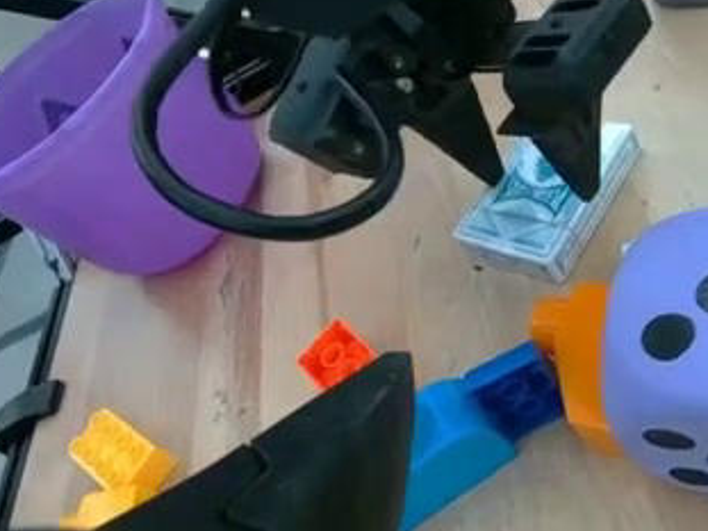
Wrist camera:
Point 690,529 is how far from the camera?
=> Roughly 25.4 cm.
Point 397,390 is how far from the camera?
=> Roughly 9.2 cm.
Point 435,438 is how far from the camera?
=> Roughly 29.7 cm.
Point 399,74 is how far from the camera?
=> Roughly 29.0 cm.
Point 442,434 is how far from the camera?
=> Roughly 29.7 cm.
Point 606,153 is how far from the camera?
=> Roughly 36.4 cm.
